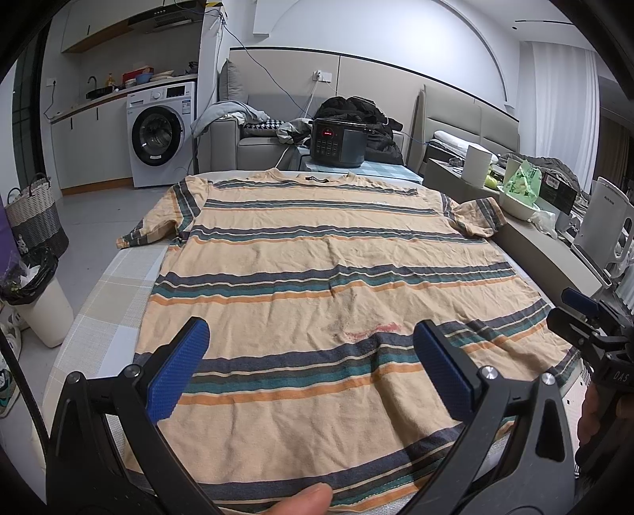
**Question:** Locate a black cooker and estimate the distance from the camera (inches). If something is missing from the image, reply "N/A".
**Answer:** (x=337, y=143), 43.2 inches

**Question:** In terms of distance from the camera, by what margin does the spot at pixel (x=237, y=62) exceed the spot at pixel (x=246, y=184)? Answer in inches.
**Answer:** 46.2 inches

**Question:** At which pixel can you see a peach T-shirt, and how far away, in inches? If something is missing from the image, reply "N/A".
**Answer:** (x=317, y=262), 13.2 inches

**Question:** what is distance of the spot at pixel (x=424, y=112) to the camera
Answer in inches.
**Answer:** 90.6 inches

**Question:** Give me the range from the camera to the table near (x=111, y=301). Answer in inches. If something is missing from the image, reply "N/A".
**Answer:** 9.0 inches

